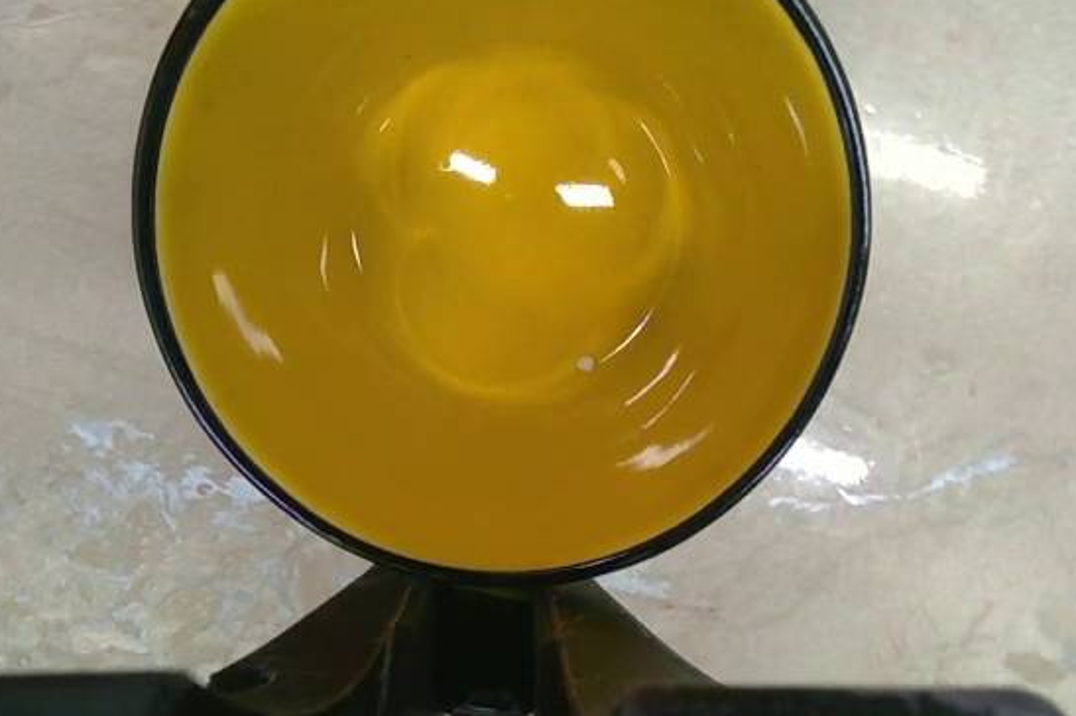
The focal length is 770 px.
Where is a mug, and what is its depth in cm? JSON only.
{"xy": [502, 209], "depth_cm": 13.1}
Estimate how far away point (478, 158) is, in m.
0.13
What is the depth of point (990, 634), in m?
0.21
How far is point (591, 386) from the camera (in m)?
0.13
